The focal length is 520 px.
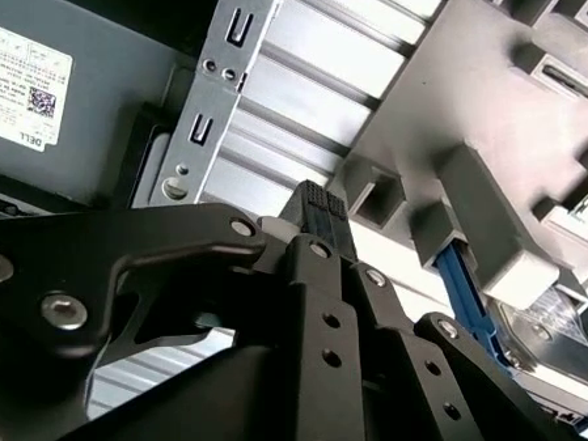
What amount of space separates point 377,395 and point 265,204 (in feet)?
1.016

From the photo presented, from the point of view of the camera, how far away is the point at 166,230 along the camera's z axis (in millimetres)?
100

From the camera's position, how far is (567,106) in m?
0.348

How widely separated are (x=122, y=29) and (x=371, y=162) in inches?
8.69

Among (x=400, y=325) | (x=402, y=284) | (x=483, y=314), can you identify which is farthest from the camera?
(x=402, y=284)

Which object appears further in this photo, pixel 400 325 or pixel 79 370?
pixel 400 325

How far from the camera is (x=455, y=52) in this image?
33.3cm

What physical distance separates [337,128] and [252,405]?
0.999 ft

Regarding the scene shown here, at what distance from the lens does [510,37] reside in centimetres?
32.7

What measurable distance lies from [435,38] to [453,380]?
0.281 meters

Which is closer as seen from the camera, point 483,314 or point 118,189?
point 118,189

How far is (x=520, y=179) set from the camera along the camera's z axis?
374 millimetres

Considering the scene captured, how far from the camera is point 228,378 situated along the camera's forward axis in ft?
0.258

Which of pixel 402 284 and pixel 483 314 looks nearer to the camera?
pixel 483 314

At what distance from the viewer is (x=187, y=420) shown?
0.068 metres

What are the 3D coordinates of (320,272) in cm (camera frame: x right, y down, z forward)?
(0.6, 1.2, 11.5)

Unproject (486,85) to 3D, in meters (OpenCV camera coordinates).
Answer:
(0.125, -0.087, 0.343)

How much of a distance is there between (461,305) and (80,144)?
23.2 centimetres

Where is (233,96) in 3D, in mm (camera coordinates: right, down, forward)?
(-21, -42, 179)

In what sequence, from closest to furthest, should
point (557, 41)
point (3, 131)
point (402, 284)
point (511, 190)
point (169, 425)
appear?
point (169, 425) < point (3, 131) < point (557, 41) < point (511, 190) < point (402, 284)

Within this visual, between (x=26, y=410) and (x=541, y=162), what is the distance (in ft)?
1.222

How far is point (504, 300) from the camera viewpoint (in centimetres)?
25.5

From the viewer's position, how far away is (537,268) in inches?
9.67
